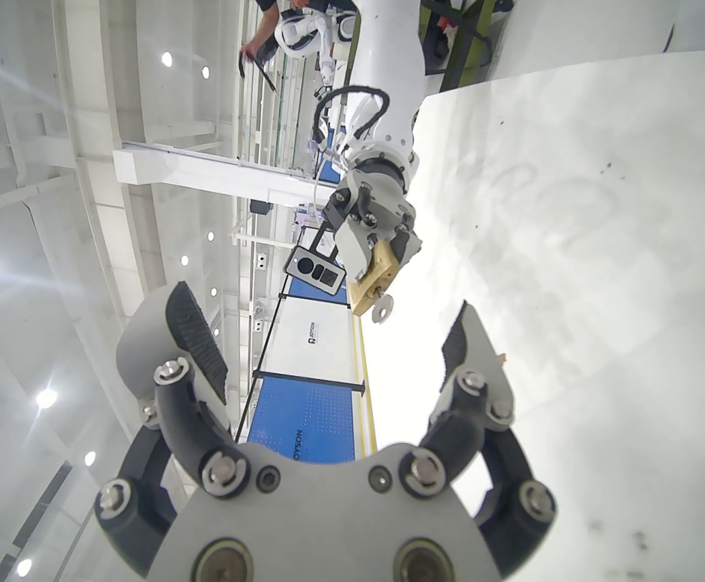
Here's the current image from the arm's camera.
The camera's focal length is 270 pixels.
the padlock at (x=375, y=276) depth: 0.16 m
estimated depth of the spot at (x=598, y=348): 0.16 m
depth to the spot at (x=146, y=63): 3.13 m
dist the padlock at (x=375, y=276) to the spot at (x=573, y=449): 0.17 m
the spot at (x=573, y=449) depth estimate: 0.16 m
distance camera to the spot at (x=281, y=183): 4.41 m
camera-to-spot at (x=85, y=249) distance: 3.44 m
